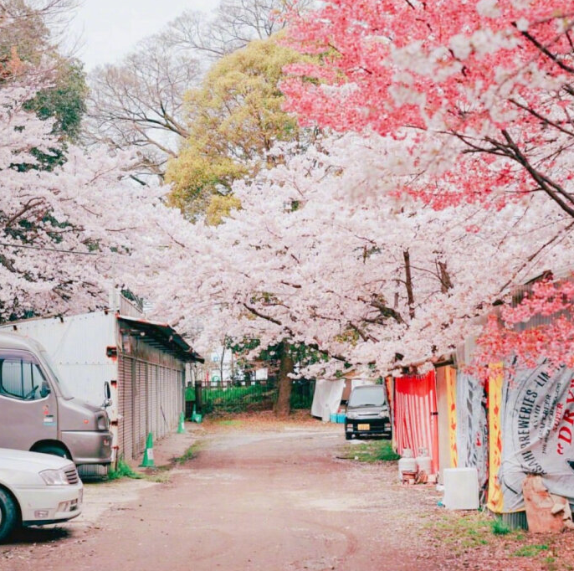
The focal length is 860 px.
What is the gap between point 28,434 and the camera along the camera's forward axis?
52.1ft

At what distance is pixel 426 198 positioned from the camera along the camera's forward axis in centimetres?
878

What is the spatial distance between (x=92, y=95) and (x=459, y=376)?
1235 inches

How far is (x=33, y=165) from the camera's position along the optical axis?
27246 mm

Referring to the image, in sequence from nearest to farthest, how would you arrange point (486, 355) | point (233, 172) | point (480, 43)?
point (480, 43) < point (486, 355) < point (233, 172)

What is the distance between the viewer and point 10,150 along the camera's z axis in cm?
2421

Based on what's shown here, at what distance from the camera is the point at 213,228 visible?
22.1 m

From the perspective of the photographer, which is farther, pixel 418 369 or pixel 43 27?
pixel 43 27

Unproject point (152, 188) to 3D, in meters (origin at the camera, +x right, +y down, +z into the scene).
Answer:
(-4.46, -3.21, 28.73)

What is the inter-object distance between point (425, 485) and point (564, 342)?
9.72m

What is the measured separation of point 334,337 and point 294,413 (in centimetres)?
2135

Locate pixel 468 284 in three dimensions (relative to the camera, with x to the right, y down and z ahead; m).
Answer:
(2.68, -0.02, 12.80)

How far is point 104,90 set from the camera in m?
40.9

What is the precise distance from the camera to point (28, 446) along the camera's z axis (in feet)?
52.0

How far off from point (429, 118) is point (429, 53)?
1.25m

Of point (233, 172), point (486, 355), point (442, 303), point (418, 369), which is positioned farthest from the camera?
point (233, 172)

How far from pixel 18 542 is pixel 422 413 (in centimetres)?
1028

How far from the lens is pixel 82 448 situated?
16079mm

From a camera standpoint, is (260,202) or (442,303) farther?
(260,202)

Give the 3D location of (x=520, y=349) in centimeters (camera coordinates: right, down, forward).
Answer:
(205, 56, 759)

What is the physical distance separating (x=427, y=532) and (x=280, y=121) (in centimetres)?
2517

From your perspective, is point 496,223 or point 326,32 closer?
point 326,32

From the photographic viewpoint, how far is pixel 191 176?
117ft
